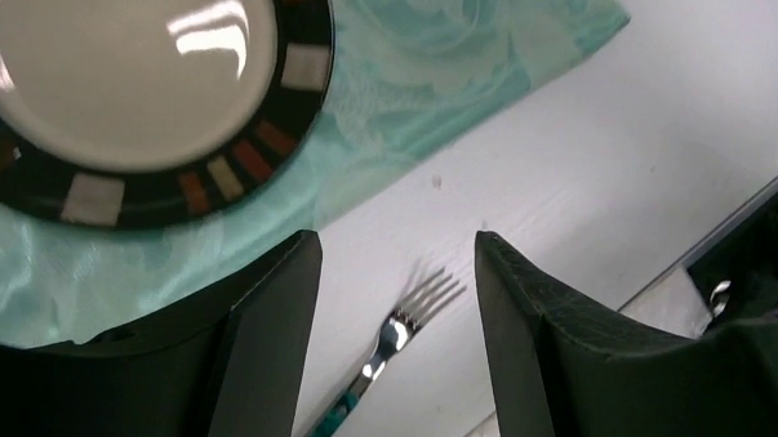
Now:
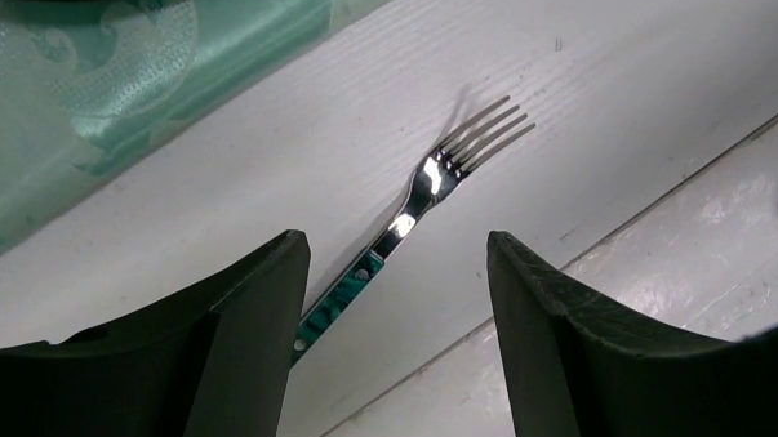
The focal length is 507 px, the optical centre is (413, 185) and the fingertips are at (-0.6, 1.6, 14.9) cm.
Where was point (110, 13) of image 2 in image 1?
[169, 233]
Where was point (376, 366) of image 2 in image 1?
out of view
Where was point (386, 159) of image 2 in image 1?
[357, 319]
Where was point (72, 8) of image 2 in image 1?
[146, 233]
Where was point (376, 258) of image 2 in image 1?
[352, 396]
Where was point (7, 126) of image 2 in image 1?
[94, 309]
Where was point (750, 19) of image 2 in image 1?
[632, 195]
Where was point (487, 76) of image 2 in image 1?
[432, 252]
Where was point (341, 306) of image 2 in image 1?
out of view
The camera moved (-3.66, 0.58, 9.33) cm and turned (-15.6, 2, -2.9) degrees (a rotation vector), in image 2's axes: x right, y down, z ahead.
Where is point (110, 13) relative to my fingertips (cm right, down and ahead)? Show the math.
Same point in image 1: (169, 233)
Lens distortion: small
Corrected for the turn = (169, 233) rotated by (15.6, -2, 2.9) degrees = (144, 80)
Disparity in y = 80 - 13 = 67 px
Pixels from centre = 80 - 185 = -105 px
Depth = (focal length × move down - pixels from centre × move ahead) / disparity = (507 × 0.58 - (-105) × 9.33) / 67 = (294.06 - (-979.65)) / 67 = 1273.71 / 67 = 19.0 cm
Right of the camera ≈ -11.5 cm
Down from the camera ≈ -6.5 cm
Offset = (right, down, depth) - fingertips = (-11.5, -6.5, 19.0) - (-0.6, 1.6, 14.9) = (-10.9, -8.1, 4.1) cm
Between the fingers? no
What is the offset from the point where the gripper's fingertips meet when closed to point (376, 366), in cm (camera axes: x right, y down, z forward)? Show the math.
Same point in image 1: out of view, so can't triangulate
Estimated depth ≈ 27.1 cm
Right of the camera = (x - centre x) × depth / focal length = (376 - 413) × 27.1 / 507 = -2.0 cm
Down from the camera = (y - centre y) × depth / focal length = (366 - 185) × 27.1 / 507 = 9.7 cm
Offset = (right, down, depth) - fingertips = (-2.0, 9.7, 27.1) - (-0.6, 1.6, 14.9) = (-1.4, 8.1, 12.2) cm
Between the fingers? no
